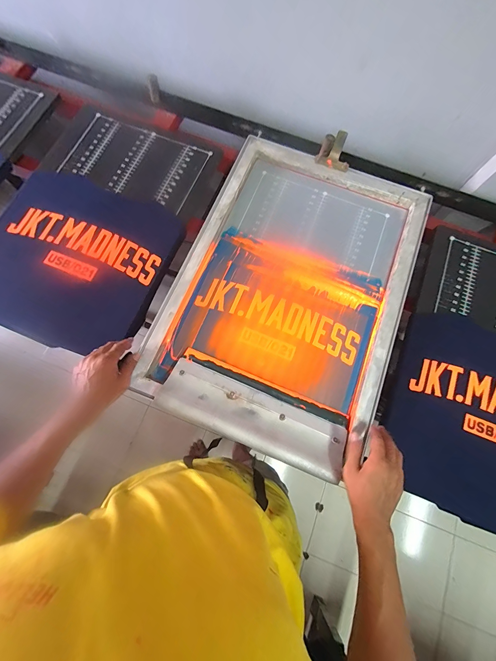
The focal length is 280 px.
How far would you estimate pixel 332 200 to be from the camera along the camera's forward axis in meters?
0.664

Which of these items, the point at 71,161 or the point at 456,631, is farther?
the point at 456,631

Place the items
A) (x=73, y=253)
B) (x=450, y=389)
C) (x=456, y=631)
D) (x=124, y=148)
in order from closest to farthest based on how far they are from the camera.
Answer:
(x=450, y=389)
(x=73, y=253)
(x=124, y=148)
(x=456, y=631)

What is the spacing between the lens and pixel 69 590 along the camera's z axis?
0.194 meters

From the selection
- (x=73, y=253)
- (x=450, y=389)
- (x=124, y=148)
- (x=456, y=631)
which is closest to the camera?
(x=450, y=389)

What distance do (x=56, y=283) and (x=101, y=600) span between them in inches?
23.09

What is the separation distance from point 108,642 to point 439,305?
0.711 m

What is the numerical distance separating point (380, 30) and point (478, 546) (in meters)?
1.809

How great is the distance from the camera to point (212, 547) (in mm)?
271

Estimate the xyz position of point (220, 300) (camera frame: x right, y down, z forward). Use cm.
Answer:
(-5.9, -6.5, 59.9)

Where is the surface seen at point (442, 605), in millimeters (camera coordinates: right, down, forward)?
(776, 1098, 1097)

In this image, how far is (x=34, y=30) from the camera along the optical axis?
30.10 inches

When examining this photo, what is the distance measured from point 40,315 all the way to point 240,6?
0.847 metres

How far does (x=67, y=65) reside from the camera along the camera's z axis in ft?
2.449

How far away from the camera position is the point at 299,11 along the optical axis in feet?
2.126

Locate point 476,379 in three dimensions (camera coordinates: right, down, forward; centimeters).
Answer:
(46.7, 10.0, 56.2)

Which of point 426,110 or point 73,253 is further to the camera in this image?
point 426,110

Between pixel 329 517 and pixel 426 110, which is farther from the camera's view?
pixel 329 517

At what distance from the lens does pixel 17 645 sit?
0.160 m

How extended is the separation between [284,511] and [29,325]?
61.3 centimetres

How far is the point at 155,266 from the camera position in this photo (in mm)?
609

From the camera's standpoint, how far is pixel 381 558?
0.369 m

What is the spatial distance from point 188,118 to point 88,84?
0.317 meters
